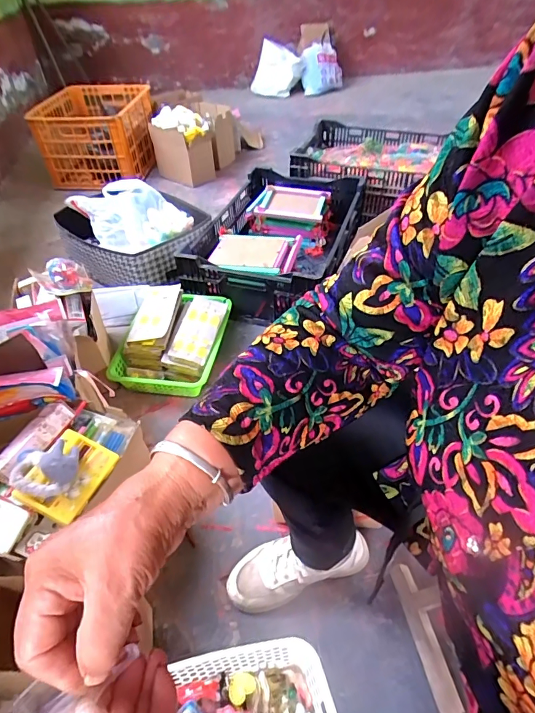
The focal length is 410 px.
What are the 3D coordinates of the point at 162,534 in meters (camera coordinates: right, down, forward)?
(-0.059, 0.101, 0.233)

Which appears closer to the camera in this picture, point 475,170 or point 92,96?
point 475,170

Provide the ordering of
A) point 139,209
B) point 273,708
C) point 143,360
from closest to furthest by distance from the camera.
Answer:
point 273,708 < point 143,360 < point 139,209

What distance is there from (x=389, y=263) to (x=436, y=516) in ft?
0.570

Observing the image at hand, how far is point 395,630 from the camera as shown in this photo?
648 millimetres

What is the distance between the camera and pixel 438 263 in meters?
0.245

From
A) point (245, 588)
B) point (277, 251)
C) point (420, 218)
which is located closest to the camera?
point (420, 218)

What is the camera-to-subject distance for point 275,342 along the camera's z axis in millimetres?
330

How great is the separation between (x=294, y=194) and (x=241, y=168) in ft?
2.573

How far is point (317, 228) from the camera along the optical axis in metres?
1.360

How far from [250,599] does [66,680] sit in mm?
501

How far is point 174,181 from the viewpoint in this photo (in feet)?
6.377

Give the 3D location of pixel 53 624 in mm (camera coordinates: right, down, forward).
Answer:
(-111, 139, 213)

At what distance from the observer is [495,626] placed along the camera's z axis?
9.45 inches

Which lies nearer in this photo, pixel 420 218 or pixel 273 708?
pixel 420 218

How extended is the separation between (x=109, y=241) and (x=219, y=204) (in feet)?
1.942

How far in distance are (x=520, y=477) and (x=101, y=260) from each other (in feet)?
3.985

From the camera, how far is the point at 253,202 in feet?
4.616

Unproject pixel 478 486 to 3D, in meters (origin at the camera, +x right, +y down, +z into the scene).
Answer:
(0.123, 0.076, 0.240)

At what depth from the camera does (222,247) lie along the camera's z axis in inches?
45.57

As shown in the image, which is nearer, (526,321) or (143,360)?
(526,321)

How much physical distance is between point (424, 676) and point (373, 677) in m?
0.073

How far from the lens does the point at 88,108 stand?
223.5cm
